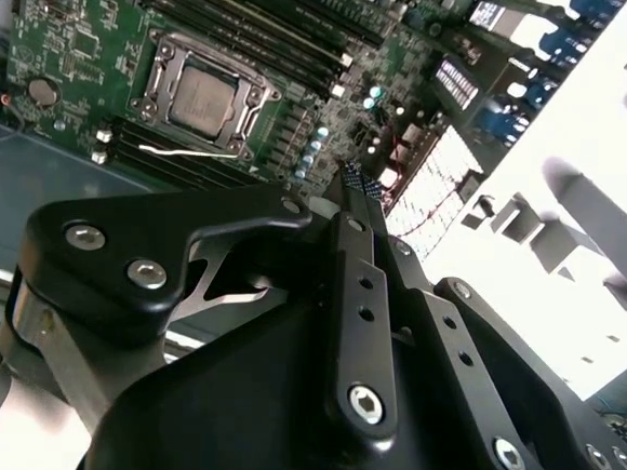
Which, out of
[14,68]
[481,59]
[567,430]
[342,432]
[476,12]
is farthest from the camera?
[14,68]

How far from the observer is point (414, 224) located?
27.8 cm

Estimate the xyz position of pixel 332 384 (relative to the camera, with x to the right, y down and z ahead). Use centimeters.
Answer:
(0.3, 2.2, 6.3)

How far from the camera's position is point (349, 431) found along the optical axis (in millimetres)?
58

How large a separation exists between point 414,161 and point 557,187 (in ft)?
0.477

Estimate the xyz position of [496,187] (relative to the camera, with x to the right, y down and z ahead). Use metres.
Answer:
(0.083, -0.022, 0.193)

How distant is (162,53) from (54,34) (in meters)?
0.082

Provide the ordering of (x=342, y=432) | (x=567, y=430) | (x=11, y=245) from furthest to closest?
(x=11, y=245), (x=567, y=430), (x=342, y=432)

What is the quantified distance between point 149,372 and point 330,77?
0.277 meters

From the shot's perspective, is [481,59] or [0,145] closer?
[481,59]

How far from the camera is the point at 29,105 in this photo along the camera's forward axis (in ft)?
1.105

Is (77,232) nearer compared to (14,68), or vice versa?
(77,232)

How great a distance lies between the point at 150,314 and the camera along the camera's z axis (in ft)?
0.225

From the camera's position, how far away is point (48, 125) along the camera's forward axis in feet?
1.134

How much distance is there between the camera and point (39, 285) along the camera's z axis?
0.229 feet

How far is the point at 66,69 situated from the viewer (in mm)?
320

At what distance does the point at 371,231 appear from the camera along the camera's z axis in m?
0.123

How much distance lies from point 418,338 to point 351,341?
23 mm

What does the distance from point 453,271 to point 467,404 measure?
157mm

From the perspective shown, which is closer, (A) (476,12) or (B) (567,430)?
(B) (567,430)

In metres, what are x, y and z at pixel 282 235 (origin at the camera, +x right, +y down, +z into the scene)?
(-0.008, 0.000, 0.109)

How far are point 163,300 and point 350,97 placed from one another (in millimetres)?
281

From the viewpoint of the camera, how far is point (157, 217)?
0.085 meters
